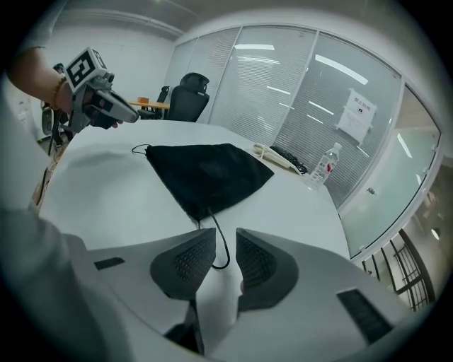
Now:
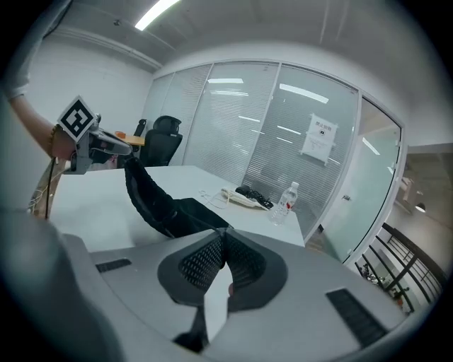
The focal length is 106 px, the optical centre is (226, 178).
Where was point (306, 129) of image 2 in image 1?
[342, 105]
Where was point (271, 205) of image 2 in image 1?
[305, 171]
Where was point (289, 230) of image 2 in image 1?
[322, 200]
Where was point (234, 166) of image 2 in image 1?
[261, 136]
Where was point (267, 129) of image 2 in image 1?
[299, 102]
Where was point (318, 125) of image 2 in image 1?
[357, 102]
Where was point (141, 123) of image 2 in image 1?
[164, 90]
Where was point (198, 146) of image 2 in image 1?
[223, 113]
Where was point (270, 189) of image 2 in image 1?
hidden
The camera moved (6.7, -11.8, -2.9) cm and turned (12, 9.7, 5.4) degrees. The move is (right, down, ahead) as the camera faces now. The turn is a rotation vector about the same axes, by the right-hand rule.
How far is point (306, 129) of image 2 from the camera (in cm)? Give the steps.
Same point in image 1: (342, 105)
Lens distortion: too large to triangulate
Depth by eye: about 97.8 cm
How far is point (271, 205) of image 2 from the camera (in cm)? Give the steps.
Same point in image 1: (305, 171)
Lens distortion: too large to triangulate
Depth by eye: about 62.4 cm
